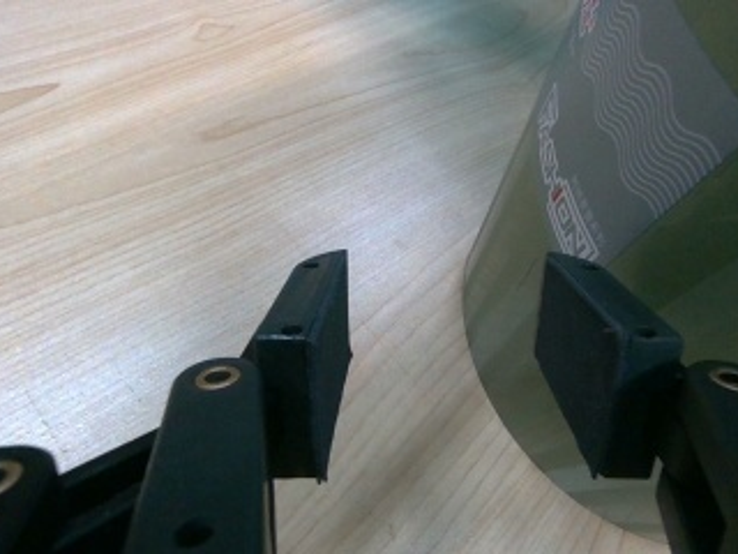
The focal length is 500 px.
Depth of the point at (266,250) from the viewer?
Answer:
7.6 in.
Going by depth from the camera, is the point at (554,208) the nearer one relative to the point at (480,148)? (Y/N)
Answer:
Y.
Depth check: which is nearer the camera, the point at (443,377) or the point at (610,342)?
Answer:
The point at (610,342).
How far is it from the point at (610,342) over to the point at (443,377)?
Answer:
4.3 in.
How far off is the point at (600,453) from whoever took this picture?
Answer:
3.1 in.
